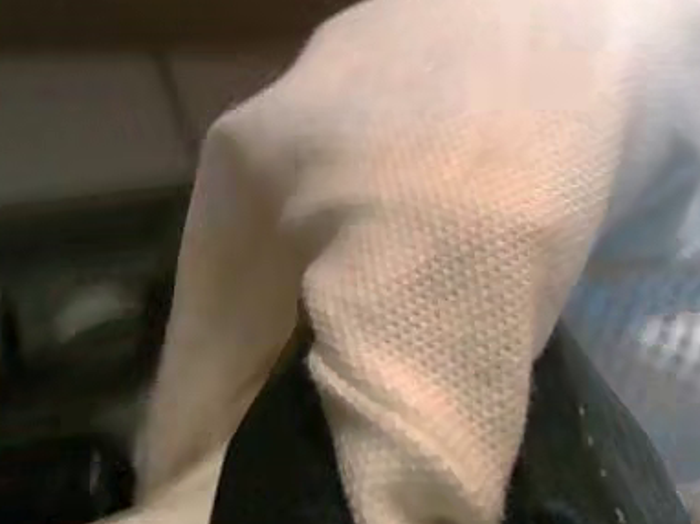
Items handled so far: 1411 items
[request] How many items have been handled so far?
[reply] So far, 1411 items have been handled.
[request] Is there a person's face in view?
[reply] No, no face is visible.
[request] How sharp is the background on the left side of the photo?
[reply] The background on the left is dark and blurry.
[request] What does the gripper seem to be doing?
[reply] Holding or lifting some fabric.
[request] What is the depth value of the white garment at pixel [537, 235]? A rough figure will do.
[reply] 0.06 m
